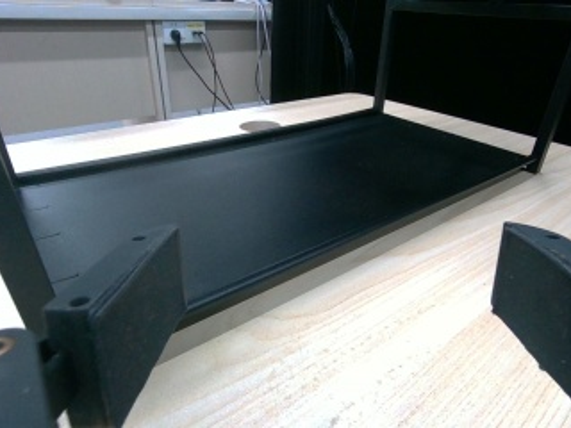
Give the pixel coordinates of the bottom shelf. 288,191
